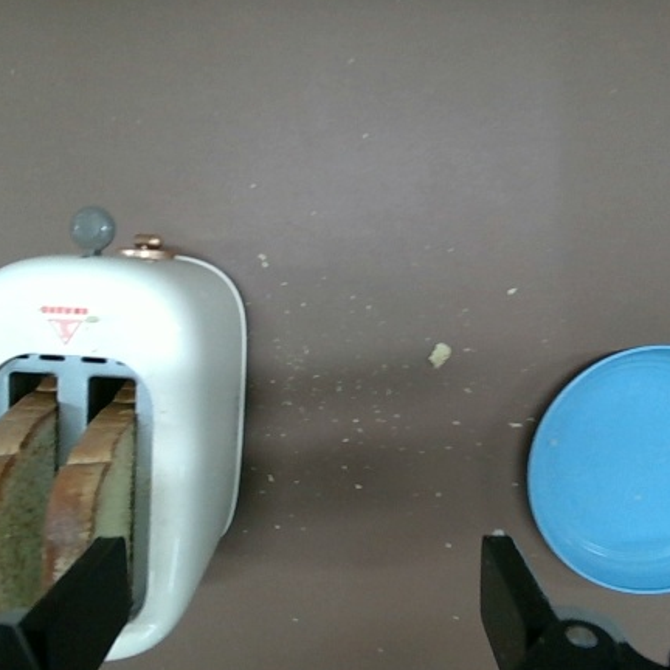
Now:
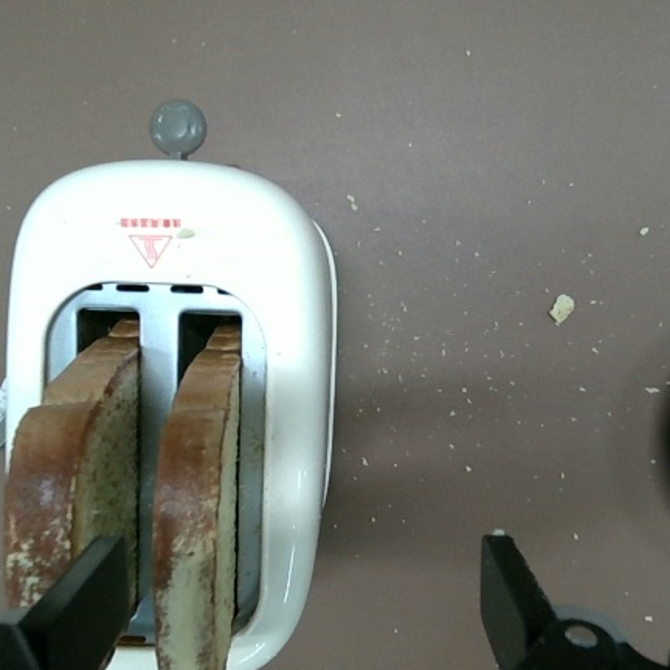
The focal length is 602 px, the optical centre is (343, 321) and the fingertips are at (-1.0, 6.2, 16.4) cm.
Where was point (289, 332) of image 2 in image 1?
[171, 395]
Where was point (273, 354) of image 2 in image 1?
[158, 412]
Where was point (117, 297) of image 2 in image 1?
[40, 364]
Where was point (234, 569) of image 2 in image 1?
[129, 574]
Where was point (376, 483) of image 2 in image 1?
[280, 496]
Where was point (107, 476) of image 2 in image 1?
[22, 507]
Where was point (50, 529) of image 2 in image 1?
out of view
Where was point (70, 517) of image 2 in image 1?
out of view
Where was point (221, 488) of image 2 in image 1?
[99, 521]
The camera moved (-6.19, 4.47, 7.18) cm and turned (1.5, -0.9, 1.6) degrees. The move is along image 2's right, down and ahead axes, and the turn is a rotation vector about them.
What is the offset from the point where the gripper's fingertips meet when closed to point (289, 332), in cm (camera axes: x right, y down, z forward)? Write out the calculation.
Match in image 1: (171, 395)
Lens distortion: small
With the camera's turn undone = (171, 395) rotated by (-1.5, 0.9, -1.6) degrees = (183, 415)
Disparity in x = 183 - 289 = -106 px
Pixels from centre = 183 - 343 = -160 px
Depth = (focal length × move right - pixels from centre × move ahead) / disparity = (602 × (-6.19) - (-160) × 7.18) / (-106) = (-3726.38 - (-1148.8)) / (-106) = -2577.58 / (-106) = 24.3 cm
Right of the camera = (x - centre x) × depth / focal length = (289 - 343) × 24.3 / 602 = -2.2 cm
Down from the camera = (y - centre y) × depth / focal length = (332 - 321) × 24.3 / 602 = 0.4 cm
From the fingertips = (right, down, depth) - fingertips = (-2.2, 0.4, 24.3) - (-1.0, 6.2, 16.4) = (-1.2, -5.8, 7.9) cm
Between the fingers? no
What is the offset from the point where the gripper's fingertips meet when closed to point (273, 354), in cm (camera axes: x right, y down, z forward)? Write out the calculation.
Match in image 1: (158, 412)
Lens distortion: small
With the camera's turn undone = (158, 412) rotated by (-1.5, 0.9, -1.6) degrees = (170, 433)
Disparity in x = 170 - 273 = -103 px
Pixels from centre = 170 - 343 = -173 px
Depth = (focal length × move right - pixels from centre × move ahead) / disparity = (602 × (-6.19) - (-173) × 7.18) / (-103) = (-3726.38 - (-1242.14)) / (-103) = -2484.24 / (-103) = 24.1 cm
Right of the camera = (x - centre x) × depth / focal length = (273 - 343) × 24.1 / 602 = -2.8 cm
Down from the camera = (y - centre y) × depth / focal length = (354 - 321) × 24.1 / 602 = 1.3 cm
From the fingertips = (right, down, depth) - fingertips = (-2.8, 1.3, 24.1) - (-1.0, 6.2, 16.4) = (-1.8, -4.9, 7.7) cm
Between the fingers? no
